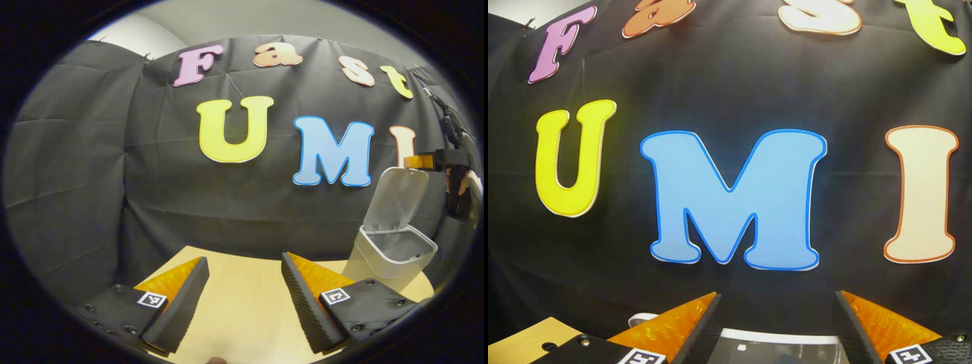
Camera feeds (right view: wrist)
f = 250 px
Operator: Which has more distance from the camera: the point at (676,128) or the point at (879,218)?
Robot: point at (676,128)
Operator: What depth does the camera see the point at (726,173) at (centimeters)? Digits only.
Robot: 42.3
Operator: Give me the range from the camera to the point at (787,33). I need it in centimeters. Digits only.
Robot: 40.3
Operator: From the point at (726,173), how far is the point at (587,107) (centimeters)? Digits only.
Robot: 38.8
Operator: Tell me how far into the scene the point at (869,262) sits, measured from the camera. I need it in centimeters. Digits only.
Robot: 36.7
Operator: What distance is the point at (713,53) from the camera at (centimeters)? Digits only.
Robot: 43.2
